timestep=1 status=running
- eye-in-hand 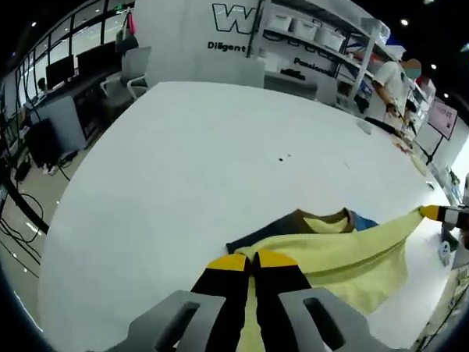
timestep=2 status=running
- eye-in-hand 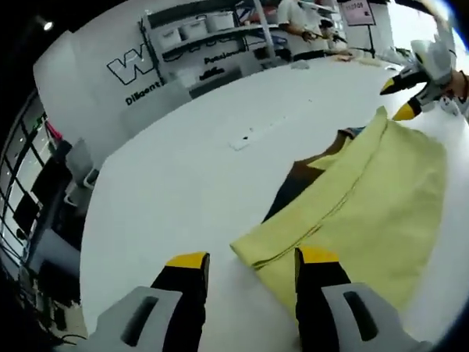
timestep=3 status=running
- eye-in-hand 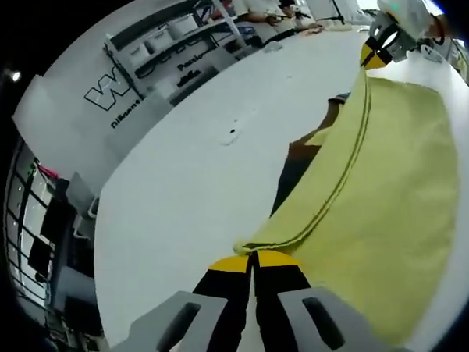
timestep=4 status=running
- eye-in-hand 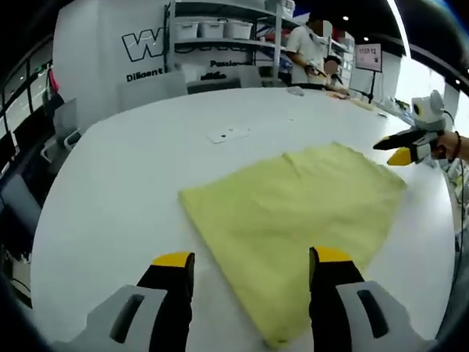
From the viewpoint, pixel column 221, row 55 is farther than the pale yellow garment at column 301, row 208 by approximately 198.0 centimeters.
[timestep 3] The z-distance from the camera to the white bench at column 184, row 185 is 26.4 centimeters.
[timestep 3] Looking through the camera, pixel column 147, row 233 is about 23.9 centimeters away.
